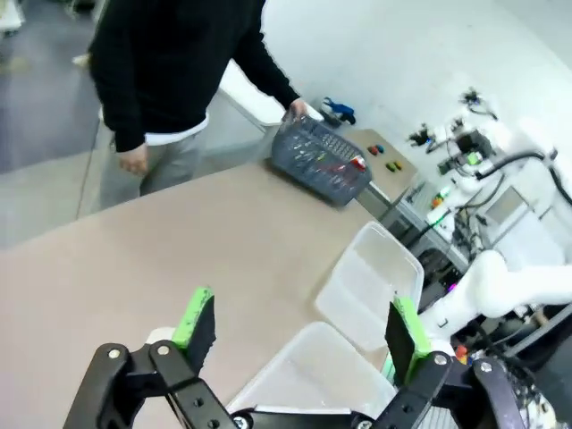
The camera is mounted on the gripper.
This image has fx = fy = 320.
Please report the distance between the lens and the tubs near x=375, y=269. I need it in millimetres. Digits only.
873
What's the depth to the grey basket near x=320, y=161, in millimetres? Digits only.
918
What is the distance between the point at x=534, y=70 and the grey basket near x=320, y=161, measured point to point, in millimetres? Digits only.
2715
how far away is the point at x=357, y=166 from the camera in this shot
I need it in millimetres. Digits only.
930
